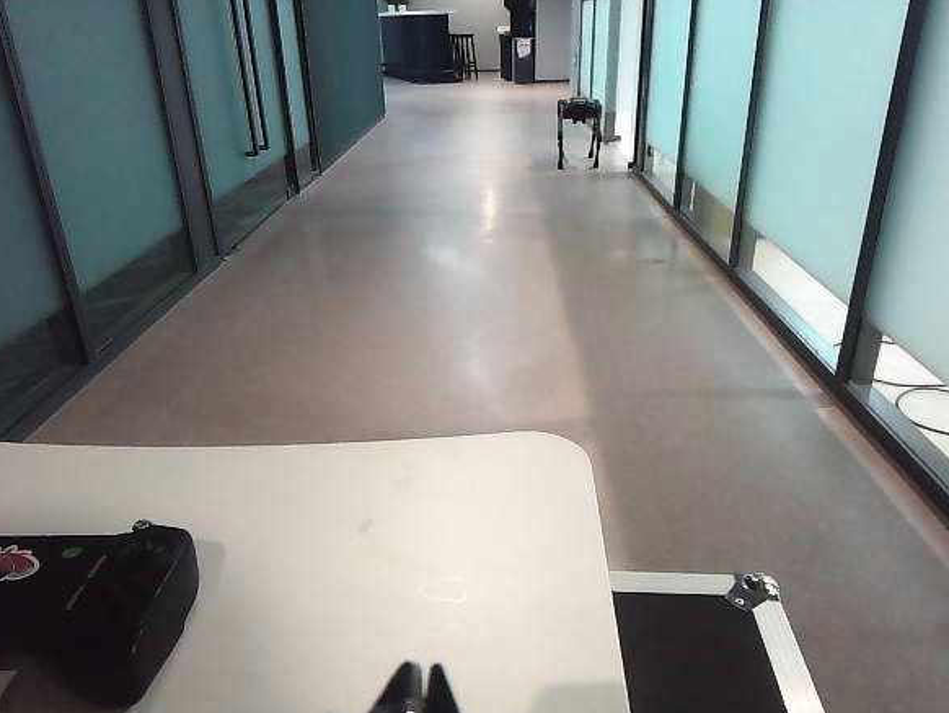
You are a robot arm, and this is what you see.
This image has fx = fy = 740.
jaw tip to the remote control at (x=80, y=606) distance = 38.0 cm
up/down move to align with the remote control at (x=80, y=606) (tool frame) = down 22.9 cm
